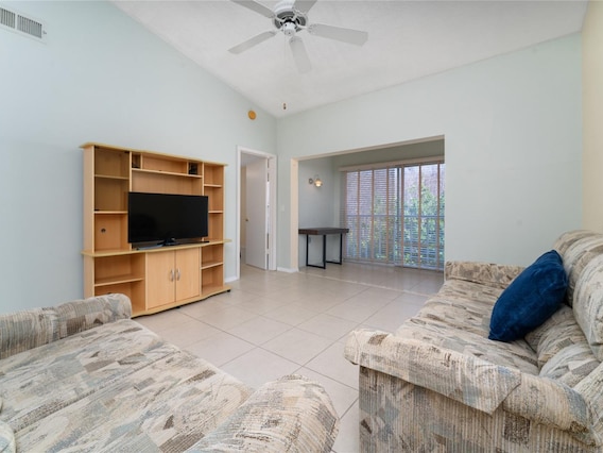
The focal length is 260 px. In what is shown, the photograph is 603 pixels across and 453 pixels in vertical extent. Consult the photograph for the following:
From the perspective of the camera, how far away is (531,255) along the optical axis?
291 centimetres

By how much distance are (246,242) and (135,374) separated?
4.82 metres

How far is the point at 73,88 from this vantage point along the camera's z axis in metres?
2.79

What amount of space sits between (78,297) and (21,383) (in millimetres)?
2219

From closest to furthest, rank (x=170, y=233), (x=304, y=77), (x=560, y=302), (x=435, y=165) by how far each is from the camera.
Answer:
(x=560, y=302) < (x=170, y=233) < (x=304, y=77) < (x=435, y=165)

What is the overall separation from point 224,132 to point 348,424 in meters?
4.18

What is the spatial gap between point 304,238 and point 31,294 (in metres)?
4.25

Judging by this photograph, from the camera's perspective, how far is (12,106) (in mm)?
2447

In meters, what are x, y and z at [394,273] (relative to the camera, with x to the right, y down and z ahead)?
(1.84, 0.93, 5.15)

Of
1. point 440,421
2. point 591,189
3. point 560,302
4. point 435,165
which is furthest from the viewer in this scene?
point 435,165

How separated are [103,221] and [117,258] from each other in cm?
46

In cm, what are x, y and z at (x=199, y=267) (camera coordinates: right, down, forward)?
(-136, 54, 347)

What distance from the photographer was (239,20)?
292cm

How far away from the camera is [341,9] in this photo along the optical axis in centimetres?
261

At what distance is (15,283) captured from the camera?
2.50 metres

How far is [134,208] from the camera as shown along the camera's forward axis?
288 centimetres

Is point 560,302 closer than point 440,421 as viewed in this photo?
No

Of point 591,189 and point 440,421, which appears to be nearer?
point 440,421

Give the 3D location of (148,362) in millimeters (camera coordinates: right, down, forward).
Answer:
(-717, 634, 1221)

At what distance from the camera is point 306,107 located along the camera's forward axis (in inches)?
185

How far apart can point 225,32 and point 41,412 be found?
147 inches

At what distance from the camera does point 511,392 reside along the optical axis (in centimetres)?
76

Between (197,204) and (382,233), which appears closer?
(197,204)
